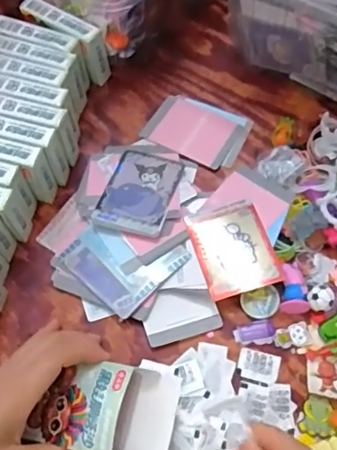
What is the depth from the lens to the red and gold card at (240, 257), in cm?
44.9
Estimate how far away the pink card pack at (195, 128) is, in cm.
53.1
